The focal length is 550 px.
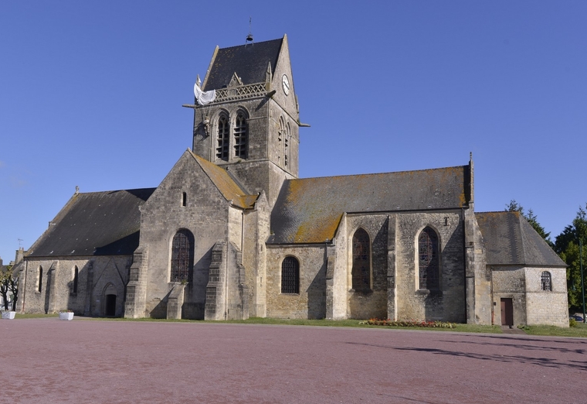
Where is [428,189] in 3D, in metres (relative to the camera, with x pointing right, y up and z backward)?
(8.46, 0.80, -34.20)

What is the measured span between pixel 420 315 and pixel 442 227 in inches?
210

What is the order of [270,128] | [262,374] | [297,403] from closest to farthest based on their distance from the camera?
[297,403]
[262,374]
[270,128]

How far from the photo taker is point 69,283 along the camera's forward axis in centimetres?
3937

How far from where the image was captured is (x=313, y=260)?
3348cm

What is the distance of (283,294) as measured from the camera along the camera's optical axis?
112 ft

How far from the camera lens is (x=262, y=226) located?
35.0 m

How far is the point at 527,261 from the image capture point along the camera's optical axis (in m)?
32.6

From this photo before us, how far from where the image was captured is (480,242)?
31.3 m

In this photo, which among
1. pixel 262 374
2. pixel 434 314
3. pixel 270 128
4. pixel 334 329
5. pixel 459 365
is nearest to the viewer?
pixel 262 374

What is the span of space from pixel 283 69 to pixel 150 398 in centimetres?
3636

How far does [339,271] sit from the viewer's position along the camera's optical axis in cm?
3346

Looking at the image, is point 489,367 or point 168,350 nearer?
point 489,367

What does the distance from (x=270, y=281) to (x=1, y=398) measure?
26.3m

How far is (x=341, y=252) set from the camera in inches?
1334

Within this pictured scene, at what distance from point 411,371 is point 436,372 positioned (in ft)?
1.72

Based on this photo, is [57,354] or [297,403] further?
[57,354]

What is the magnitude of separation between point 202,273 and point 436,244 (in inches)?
555

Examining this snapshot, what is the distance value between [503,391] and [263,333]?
13.6 meters

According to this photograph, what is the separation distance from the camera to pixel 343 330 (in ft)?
82.7

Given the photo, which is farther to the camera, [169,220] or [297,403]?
[169,220]

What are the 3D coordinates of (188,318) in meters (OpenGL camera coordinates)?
(-6.16, -6.85, -32.34)

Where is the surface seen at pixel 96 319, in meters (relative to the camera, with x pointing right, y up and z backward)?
(-11.73, -6.98, -32.82)
